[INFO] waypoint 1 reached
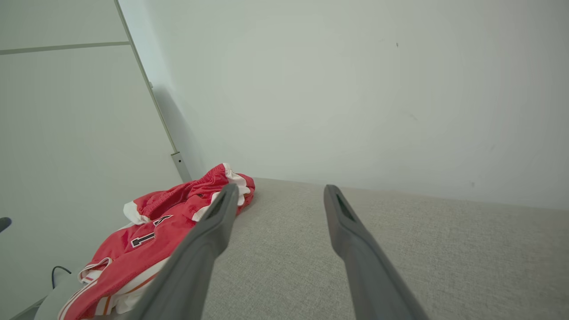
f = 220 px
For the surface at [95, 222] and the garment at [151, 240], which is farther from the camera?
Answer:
That's the surface at [95, 222].
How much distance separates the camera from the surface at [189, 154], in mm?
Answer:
It's roughly 1003 mm from the lens.
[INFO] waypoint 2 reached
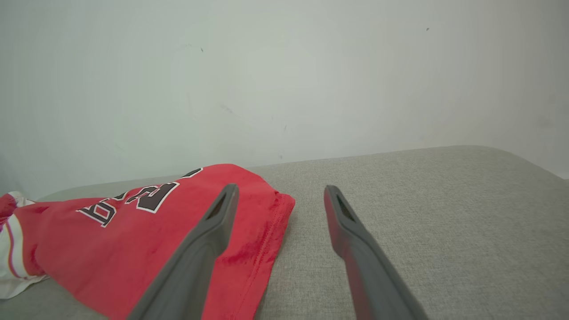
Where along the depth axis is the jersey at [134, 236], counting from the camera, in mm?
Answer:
I'd estimate 202 mm.
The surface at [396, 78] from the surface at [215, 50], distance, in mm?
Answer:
About 408 mm, straight-line.
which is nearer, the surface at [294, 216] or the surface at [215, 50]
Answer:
Pretty sure it's the surface at [294, 216].
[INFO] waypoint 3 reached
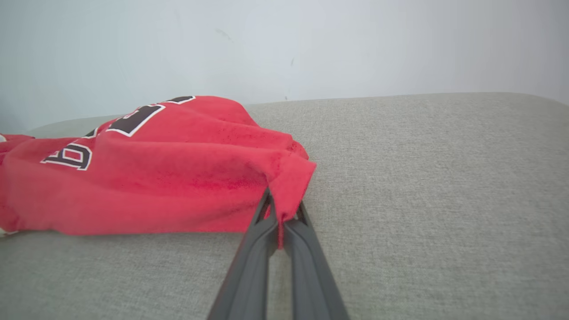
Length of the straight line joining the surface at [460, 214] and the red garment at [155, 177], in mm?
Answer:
approx 201 mm
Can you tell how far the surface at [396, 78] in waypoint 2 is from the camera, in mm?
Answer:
482 mm, roughly.
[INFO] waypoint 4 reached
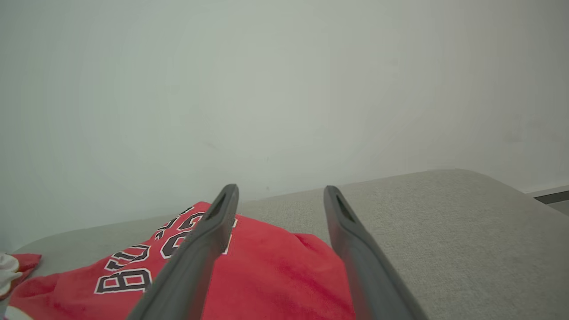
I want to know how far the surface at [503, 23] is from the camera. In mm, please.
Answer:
It's about 445 mm away.
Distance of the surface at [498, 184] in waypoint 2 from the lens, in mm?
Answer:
251 mm from the camera.
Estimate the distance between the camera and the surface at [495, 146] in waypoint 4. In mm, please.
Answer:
Approximately 549 mm.
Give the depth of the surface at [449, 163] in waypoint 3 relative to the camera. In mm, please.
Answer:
Around 176 mm.
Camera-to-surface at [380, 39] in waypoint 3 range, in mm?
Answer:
406 mm from the camera.
